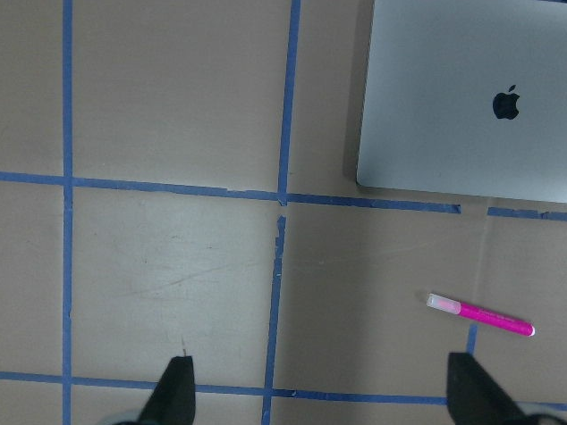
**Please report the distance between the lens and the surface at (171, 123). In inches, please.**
18.1

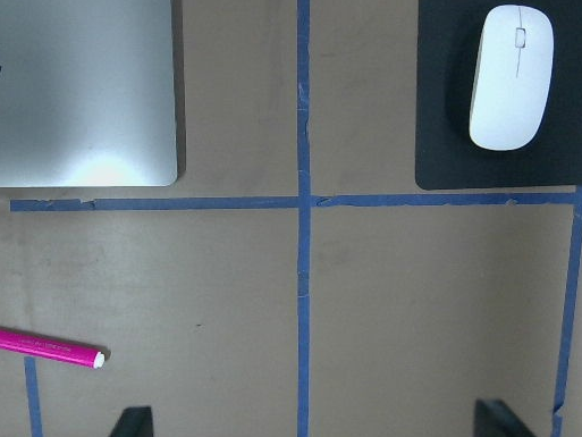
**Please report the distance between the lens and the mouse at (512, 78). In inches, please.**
16.5

